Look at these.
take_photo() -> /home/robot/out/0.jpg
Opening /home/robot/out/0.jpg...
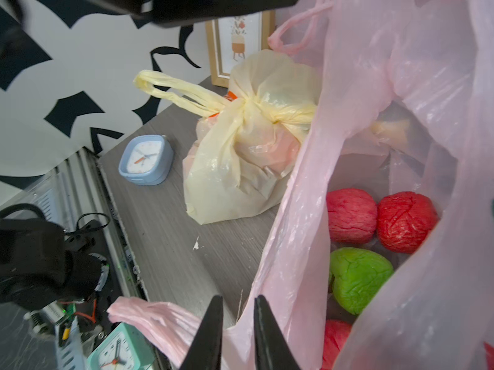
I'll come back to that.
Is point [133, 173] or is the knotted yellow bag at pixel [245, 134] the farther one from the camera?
Point [133, 173].
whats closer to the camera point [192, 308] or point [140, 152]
Point [192, 308].
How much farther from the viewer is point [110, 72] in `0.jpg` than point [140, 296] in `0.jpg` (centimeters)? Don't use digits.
Twelve centimetres.
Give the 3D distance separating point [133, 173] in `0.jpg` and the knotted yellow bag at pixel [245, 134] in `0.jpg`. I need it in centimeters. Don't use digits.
Twenty-five centimetres.
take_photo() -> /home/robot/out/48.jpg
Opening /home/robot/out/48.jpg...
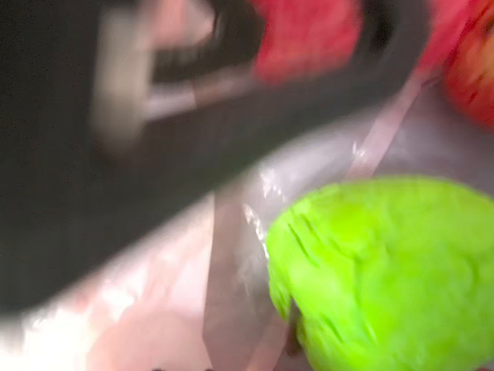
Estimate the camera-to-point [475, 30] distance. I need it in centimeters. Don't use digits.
Twelve centimetres.
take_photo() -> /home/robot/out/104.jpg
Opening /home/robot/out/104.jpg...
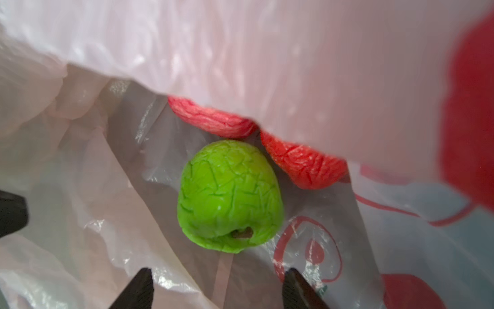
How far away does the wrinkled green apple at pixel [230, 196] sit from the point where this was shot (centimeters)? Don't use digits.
Eleven centimetres.
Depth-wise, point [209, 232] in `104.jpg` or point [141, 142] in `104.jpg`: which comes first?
Point [209, 232] in `104.jpg`.
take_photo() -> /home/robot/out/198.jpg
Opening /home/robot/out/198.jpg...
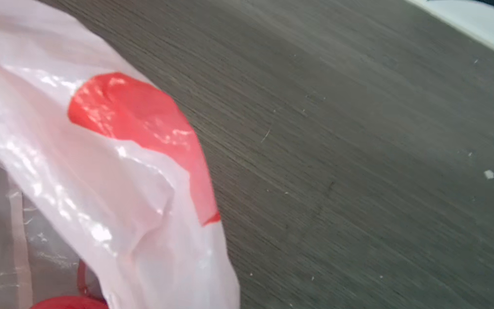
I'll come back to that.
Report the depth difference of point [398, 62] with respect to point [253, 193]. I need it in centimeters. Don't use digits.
Five centimetres.
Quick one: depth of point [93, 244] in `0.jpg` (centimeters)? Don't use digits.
Thirty-seven centimetres.
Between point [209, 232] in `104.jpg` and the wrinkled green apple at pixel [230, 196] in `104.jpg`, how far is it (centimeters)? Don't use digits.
Two centimetres.
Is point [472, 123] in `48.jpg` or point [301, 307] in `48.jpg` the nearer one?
Point [301, 307] in `48.jpg`.
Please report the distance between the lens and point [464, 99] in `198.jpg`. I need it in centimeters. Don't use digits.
Thirty centimetres.
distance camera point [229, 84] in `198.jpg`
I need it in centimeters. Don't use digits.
Twenty-eight centimetres.
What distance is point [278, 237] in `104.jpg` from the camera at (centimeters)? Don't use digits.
Sixteen centimetres.
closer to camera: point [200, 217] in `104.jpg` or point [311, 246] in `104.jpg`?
Point [200, 217] in `104.jpg`.
